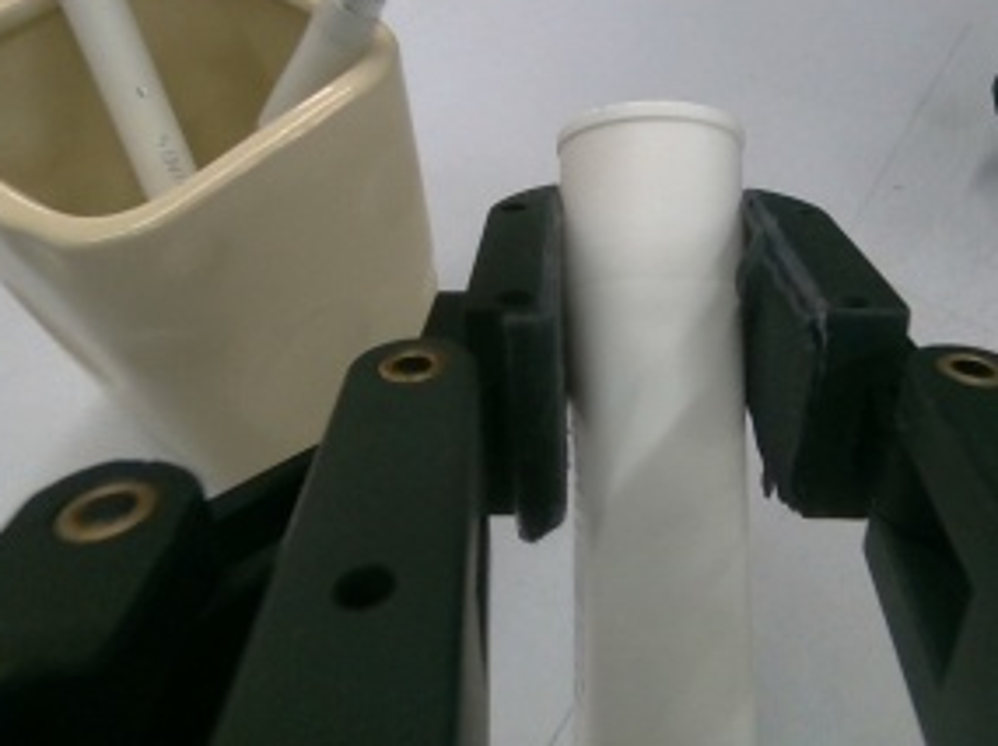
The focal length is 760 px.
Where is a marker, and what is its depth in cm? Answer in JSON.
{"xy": [334, 47], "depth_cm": 15.3}
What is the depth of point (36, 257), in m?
0.129
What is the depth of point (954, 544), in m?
0.065
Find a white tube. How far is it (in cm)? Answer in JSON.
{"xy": [159, 159], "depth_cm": 17.1}
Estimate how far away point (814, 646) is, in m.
0.194
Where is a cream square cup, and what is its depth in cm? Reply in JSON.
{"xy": [215, 292], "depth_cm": 14.3}
